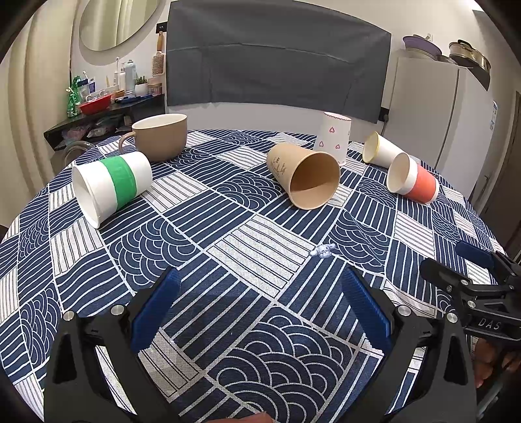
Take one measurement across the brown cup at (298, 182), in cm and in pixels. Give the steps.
Actual size ≈ 6.8 cm
Edges: (293, 205), (308, 149)
Size in the image = √((308 − 293)² + (205 − 149)²) = 58 px
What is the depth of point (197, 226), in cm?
19.5
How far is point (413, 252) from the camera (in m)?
0.186
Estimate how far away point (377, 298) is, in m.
0.072
